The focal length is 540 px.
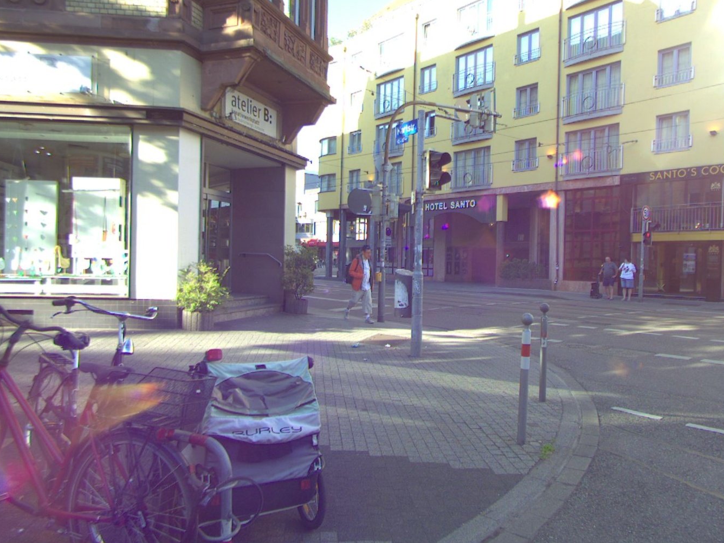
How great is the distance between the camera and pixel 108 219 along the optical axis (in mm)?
9316

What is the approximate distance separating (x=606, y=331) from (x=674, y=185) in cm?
1533

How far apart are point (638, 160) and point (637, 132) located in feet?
4.00

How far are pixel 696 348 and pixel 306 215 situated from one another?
72244mm

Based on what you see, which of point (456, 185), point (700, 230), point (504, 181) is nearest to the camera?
point (700, 230)

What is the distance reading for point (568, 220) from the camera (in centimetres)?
3012

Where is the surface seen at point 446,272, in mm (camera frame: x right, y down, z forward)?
(5693, 91, 36006)

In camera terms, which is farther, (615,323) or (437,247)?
(437,247)

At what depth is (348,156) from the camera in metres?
39.0

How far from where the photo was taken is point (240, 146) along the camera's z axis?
10.4 m

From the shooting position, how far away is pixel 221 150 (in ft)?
34.9

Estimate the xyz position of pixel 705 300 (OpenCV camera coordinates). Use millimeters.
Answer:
(13315, 1087, 20944)

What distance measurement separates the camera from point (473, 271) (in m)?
37.8

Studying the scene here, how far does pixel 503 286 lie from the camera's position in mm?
28242

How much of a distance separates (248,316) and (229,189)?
130 inches

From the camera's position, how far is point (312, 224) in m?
78.1

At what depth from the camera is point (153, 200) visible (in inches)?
342

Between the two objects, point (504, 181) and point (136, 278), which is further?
point (504, 181)

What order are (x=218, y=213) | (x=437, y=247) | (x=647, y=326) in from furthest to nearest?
(x=437, y=247) → (x=218, y=213) → (x=647, y=326)

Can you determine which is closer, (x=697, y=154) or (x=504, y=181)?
(x=697, y=154)

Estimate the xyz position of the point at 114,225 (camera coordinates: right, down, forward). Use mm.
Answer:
(-4200, -756, 9080)

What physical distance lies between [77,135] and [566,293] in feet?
67.8

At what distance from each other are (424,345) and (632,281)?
16915 millimetres
